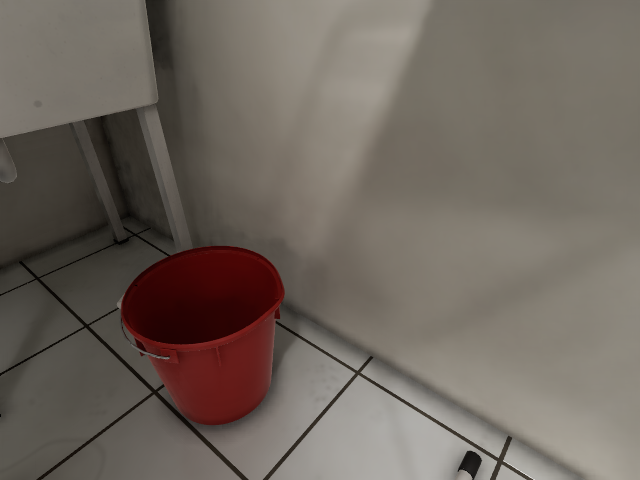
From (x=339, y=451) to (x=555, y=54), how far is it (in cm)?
70.5

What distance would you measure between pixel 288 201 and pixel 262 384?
384 millimetres

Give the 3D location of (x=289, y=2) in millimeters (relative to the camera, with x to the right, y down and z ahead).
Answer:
(-50, -391, 645)

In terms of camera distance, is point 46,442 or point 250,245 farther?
point 250,245

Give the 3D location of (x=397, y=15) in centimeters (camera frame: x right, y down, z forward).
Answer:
(10.8, -31.2, 54.6)

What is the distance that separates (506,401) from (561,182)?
42.8cm

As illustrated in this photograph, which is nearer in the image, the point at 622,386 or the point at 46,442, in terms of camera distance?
the point at 622,386

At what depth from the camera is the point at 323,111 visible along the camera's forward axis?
0.697 m

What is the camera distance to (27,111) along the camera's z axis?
638 mm

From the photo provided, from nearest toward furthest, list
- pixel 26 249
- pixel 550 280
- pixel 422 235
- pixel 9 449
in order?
pixel 550 280
pixel 422 235
pixel 9 449
pixel 26 249

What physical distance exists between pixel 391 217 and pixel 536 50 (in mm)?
328

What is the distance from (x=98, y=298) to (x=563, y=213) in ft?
3.640

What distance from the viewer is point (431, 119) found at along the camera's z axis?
57.9 centimetres

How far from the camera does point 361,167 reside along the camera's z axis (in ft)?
2.288

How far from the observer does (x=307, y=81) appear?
2.268 ft

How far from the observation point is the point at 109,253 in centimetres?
126.6

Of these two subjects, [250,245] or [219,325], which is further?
[250,245]

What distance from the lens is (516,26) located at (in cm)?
46.5

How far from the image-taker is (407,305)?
0.771 m

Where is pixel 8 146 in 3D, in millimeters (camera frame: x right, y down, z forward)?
(-881, -264, 1109)

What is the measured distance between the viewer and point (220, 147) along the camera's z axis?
93.5 centimetres

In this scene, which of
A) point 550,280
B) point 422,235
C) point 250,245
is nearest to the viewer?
point 550,280

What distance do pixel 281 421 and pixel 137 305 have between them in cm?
35.7
